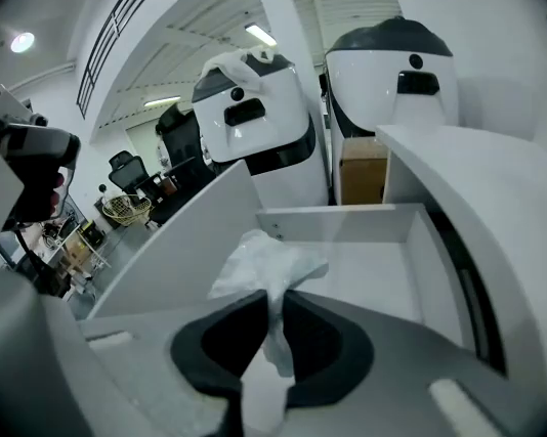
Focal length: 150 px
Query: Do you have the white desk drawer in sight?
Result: Yes.
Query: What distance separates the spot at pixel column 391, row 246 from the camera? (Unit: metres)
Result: 0.254 metres.
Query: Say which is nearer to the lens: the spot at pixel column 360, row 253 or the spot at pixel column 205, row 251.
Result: The spot at pixel column 205, row 251.
